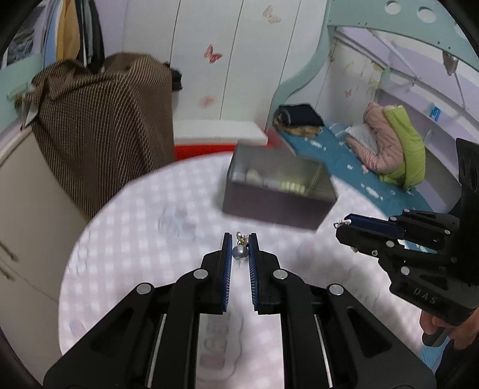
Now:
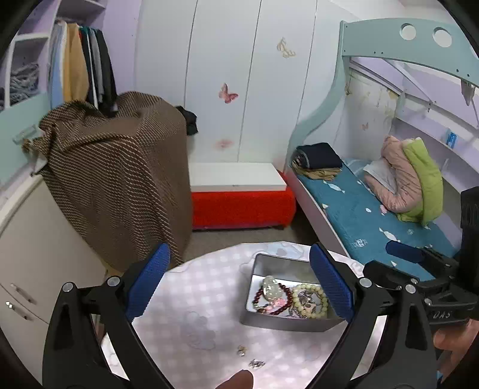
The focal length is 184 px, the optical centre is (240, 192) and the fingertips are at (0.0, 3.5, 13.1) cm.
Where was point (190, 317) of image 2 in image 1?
[169, 210]
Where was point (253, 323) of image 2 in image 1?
[237, 208]
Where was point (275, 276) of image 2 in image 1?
[258, 170]
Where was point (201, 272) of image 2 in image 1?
[184, 172]
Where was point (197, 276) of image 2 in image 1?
[180, 175]
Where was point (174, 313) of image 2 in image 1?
[153, 207]
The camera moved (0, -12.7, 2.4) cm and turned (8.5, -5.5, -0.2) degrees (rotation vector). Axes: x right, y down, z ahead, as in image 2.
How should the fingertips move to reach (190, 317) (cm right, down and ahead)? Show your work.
Same point in image 1: (169, 210)
Lens distortion: too large to triangulate
Depth by eye ≈ 22.2 cm
Right of the camera ≈ -7.4 cm
Down from the camera ≈ 18.6 cm
From the fingertips = (right, down, depth) - fingertips = (-7.4, 18.6, 22.2) - (0.0, 3.5, 13.1) = (-7.4, 15.1, 9.1) cm
If I closed now, would that point be between the fingertips? no
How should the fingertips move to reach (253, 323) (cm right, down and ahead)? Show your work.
Same point in image 1: (237, 208)
Lens distortion: too large to triangulate
Depth by eye ≈ 20.8 cm
Right of the camera ≈ 1.9 cm
Down from the camera ≈ 18.2 cm
From the fingertips = (right, down, depth) - fingertips = (1.9, 18.2, 20.8) - (0.0, 3.5, 13.1) = (1.9, 14.7, 7.7) cm
If I closed now, would that point be between the fingertips? no
